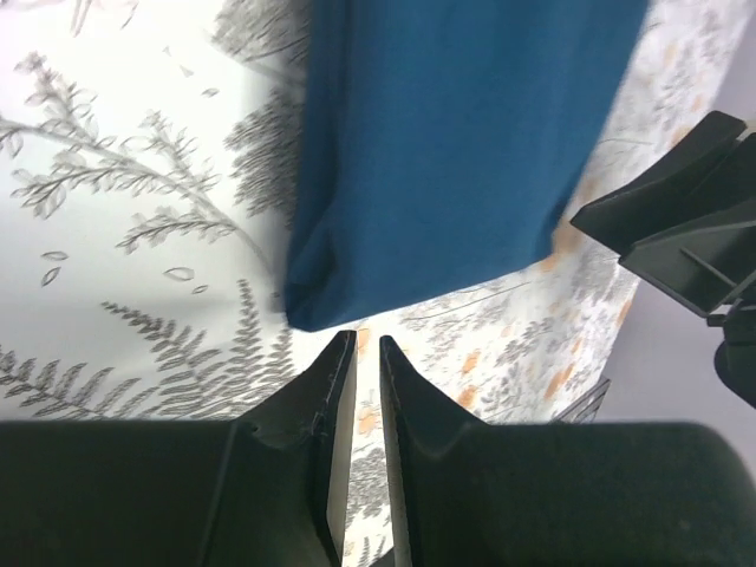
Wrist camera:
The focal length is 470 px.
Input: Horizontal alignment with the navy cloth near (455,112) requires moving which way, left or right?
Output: right
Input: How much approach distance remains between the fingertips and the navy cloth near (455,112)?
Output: 6.6 cm
